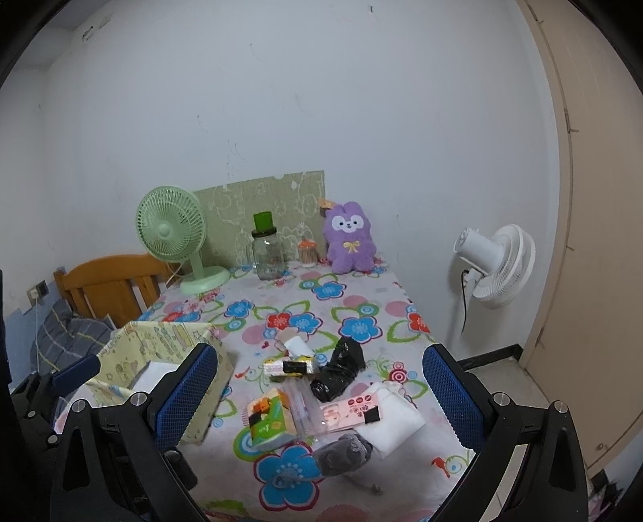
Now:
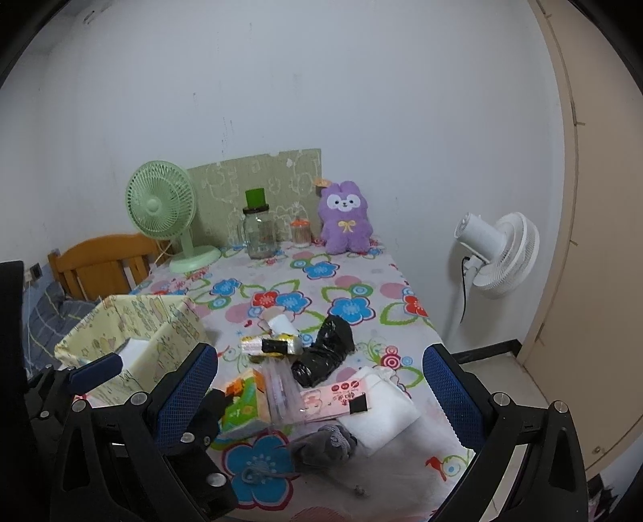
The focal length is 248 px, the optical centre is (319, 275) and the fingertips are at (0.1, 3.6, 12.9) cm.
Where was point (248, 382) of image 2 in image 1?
[274, 401]
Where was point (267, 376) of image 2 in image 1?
[289, 394]
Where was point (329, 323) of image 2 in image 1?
[342, 345]
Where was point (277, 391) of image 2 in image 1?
[299, 407]
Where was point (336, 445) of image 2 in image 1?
[356, 451]
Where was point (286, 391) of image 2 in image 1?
[308, 406]
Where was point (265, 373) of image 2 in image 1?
[287, 391]
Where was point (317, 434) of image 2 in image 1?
[339, 442]
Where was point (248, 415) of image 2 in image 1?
[277, 429]
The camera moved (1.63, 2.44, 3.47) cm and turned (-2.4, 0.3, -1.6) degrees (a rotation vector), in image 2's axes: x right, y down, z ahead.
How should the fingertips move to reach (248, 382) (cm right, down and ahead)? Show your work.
Same point in image 1: (274, 401)
Lens distortion: too large to triangulate
Depth ≈ 24.1 cm
Right of the camera ≈ -7.6 cm
Down from the camera ≈ 11.6 cm
From the fingertips = (right, down, depth) − fingertips = (-7.6, 11.6, 24.1) − (0.1, 3.6, 12.9) = (-7.7, 8.0, 11.2) cm
Is that point where the fingertips would close? no
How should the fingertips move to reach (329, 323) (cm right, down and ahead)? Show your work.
Same point in image 1: (342, 345)
Lens distortion: too large to triangulate
Depth ≈ 31.5 cm
Right of the camera ≈ 1.3 cm
Down from the camera ≈ 6.3 cm
From the fingertips = (right, down, depth) − fingertips = (1.3, 6.3, 31.5) − (0.1, 3.6, 12.9) = (1.2, 2.7, 18.6) cm
Is that point where the fingertips would close? no
